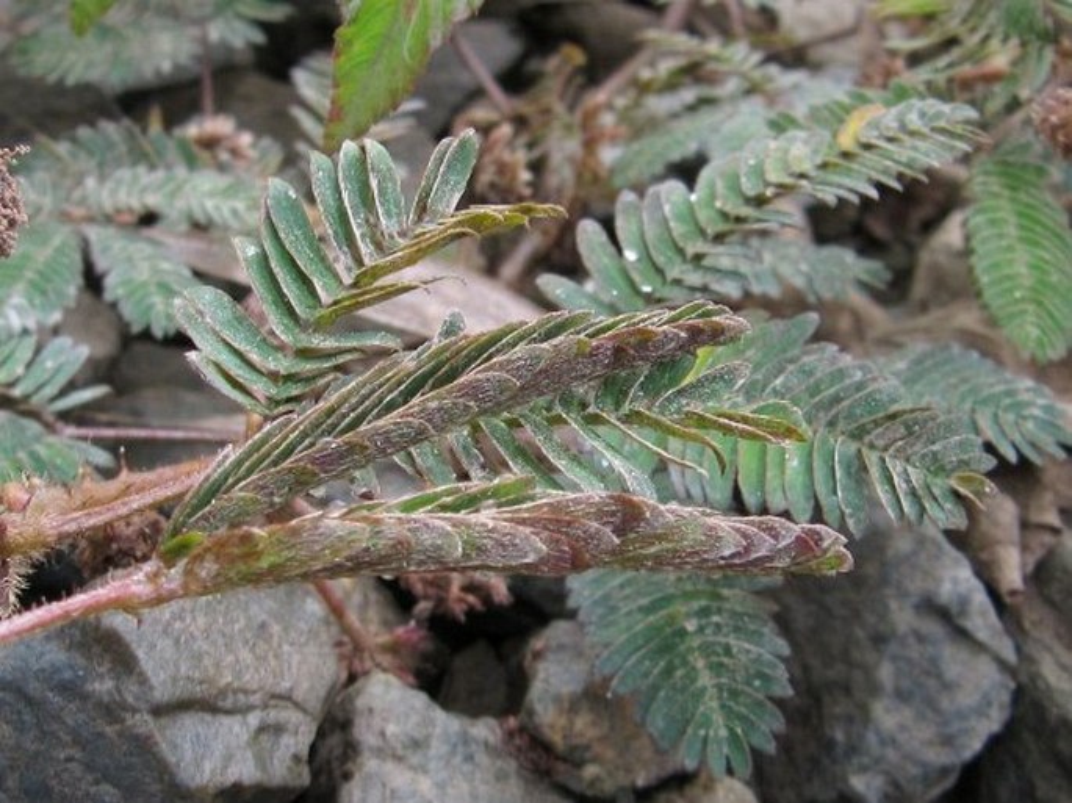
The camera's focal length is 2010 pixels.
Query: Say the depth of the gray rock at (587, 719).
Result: 12.3 cm
